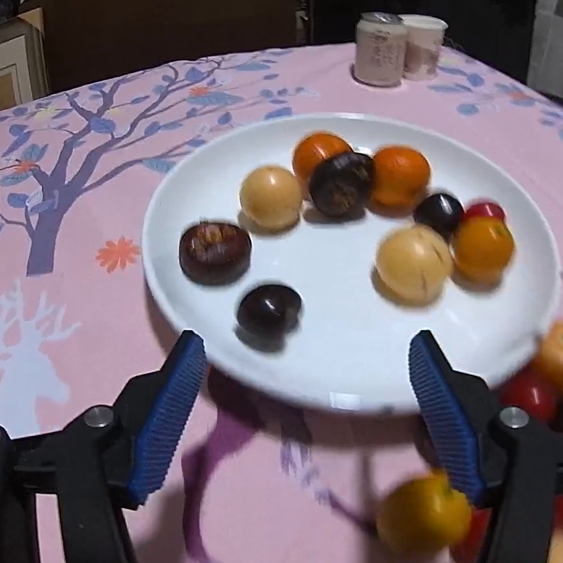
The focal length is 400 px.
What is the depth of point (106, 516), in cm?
4.8
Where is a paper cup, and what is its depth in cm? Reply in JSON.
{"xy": [425, 28], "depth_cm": 45.8}
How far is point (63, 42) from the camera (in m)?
0.968
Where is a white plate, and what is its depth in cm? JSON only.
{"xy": [349, 346], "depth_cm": 19.7}
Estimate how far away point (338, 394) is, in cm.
14.6
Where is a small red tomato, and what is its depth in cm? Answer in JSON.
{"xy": [526, 390], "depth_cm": 15.6}
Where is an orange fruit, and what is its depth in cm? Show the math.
Position in the image: (400, 169)
Opposite edges: (399, 208), (403, 146)
Span in pixels = √((403 - 399)² + (208 - 146)²) = 62 px
Real span ≈ 4.3 cm
Depth = focal length · real span / span in pixels = 400 · 4.3 / 62 = 27.7 cm
